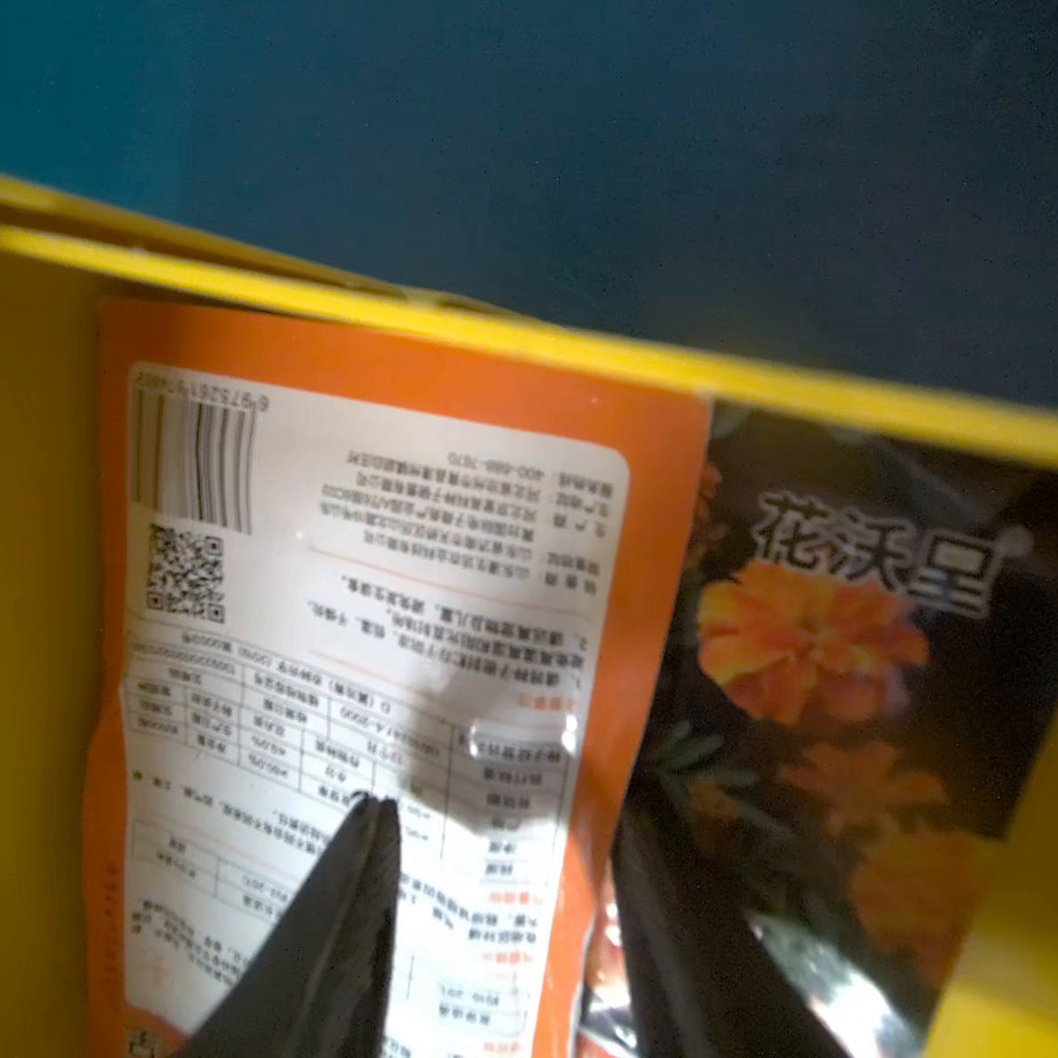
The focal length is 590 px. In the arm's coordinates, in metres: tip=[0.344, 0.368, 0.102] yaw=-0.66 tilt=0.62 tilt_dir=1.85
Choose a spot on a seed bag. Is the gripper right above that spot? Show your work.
Seed bag: pixel (367, 596)
Spot straight below the gripper: (518, 850)
Offset right in the picture ≈ -0.021 m
Offset up in the picture ≈ 0.038 m
Picture right, in the arm's axes = (cos(yaw), sin(yaw)) = (cos(-0.66), sin(-0.66)) = (0.790, -0.613)
Picture up, in the arm's axes = (-sin(yaw), cos(yaw)) = (0.613, 0.790)
Move = offset right · picture right + offset up · picture up = -0.021 · (0.790, -0.613) + 0.038 · (0.613, 0.790) = (0.007, 0.043) m
Goal = tip + move = (0.344, 0.368) + (0.007, 0.043) = (0.351, 0.411) m
Distance to move = √(0.007² + 0.043²) = 0.044 m
Lined up (within 0.02 m)? 0.044 ≥ 0.02, so no
